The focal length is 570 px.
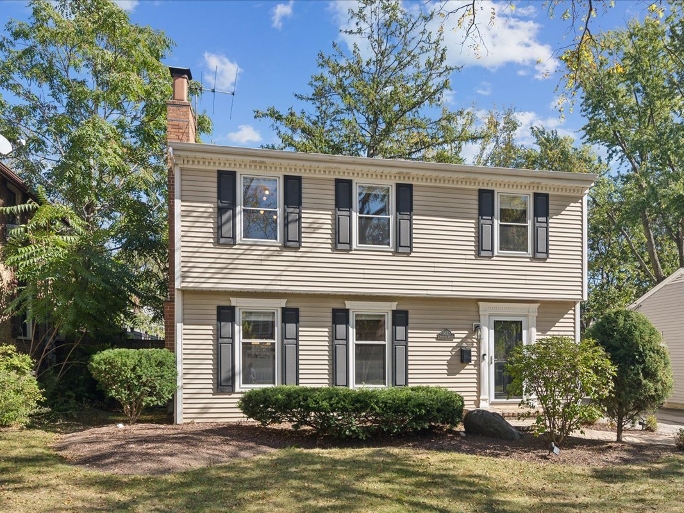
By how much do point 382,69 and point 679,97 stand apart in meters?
12.3

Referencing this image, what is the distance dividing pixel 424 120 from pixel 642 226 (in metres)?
12.2

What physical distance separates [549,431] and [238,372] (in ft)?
19.9

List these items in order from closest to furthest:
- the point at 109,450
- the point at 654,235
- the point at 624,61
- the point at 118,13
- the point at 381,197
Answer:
the point at 109,450, the point at 381,197, the point at 118,13, the point at 624,61, the point at 654,235

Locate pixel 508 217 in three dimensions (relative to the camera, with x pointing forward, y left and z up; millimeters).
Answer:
(13153, -3836, 895)

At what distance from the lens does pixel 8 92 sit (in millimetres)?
19236

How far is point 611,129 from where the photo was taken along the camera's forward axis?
23.4 meters

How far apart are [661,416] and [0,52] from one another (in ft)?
75.0

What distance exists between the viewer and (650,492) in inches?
284

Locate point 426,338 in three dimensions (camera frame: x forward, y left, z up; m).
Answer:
(12.65, -1.87, -1.81)

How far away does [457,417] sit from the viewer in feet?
32.7

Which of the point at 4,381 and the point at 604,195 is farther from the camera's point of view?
the point at 604,195

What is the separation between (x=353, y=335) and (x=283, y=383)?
179 centimetres

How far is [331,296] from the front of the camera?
12323 mm

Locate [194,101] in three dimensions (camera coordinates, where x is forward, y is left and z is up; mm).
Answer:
(17468, 4449, 4678)

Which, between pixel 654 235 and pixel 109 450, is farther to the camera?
pixel 654 235

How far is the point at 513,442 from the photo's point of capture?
9909 mm

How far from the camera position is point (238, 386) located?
38.6 ft

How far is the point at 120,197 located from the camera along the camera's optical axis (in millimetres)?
18474

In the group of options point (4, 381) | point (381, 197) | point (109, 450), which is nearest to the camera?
point (109, 450)

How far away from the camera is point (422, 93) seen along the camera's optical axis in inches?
915

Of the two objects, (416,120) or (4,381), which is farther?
(416,120)

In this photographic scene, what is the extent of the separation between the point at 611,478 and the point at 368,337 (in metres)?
5.71
